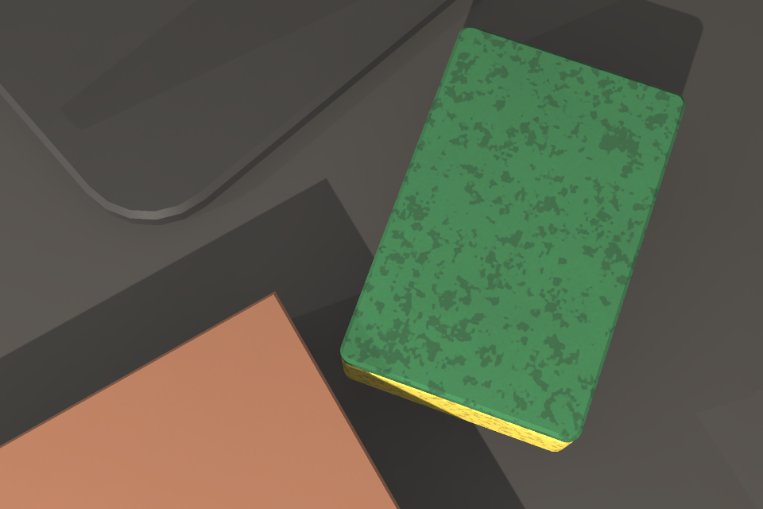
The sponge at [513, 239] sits 337 mm from the camera.
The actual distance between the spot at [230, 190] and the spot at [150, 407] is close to 84 mm.
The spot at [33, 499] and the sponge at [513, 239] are 146 mm apart.
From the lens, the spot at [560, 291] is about 333 mm away.
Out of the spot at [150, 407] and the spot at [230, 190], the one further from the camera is the spot at [230, 190].
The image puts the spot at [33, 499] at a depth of 311 mm.
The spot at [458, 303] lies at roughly 332 mm from the camera.
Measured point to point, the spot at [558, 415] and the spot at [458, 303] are 41 mm apart.
